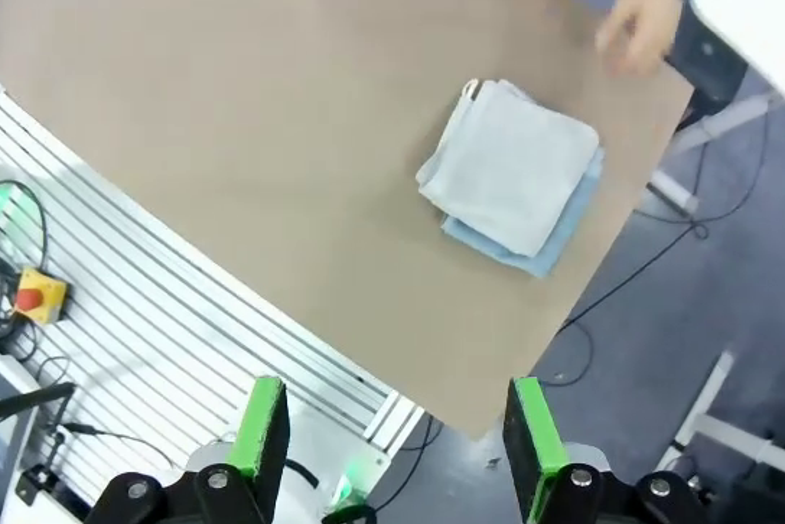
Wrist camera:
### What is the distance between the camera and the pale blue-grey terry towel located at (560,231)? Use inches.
about 24.7 in

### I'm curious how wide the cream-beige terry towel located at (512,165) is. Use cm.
about 17.7 cm

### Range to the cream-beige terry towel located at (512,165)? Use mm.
about 642 mm

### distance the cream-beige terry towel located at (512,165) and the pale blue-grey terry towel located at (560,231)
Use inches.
about 4.0 in

